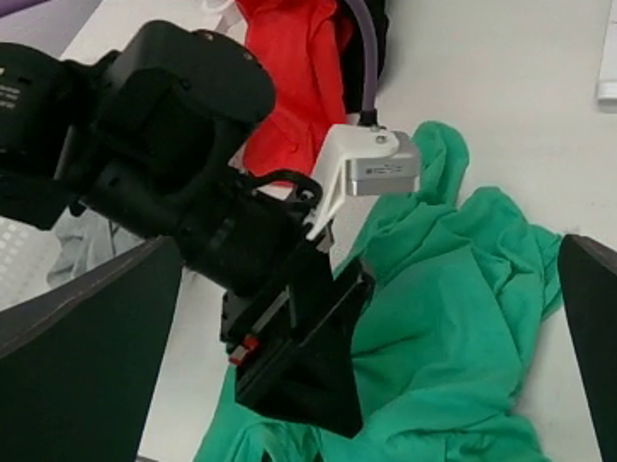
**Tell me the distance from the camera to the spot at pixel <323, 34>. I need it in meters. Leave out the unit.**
0.66

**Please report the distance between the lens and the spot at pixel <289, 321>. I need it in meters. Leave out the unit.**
0.36

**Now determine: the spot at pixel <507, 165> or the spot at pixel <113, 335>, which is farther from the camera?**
spot at pixel <507, 165>

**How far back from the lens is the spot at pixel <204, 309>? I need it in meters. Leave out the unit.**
0.63

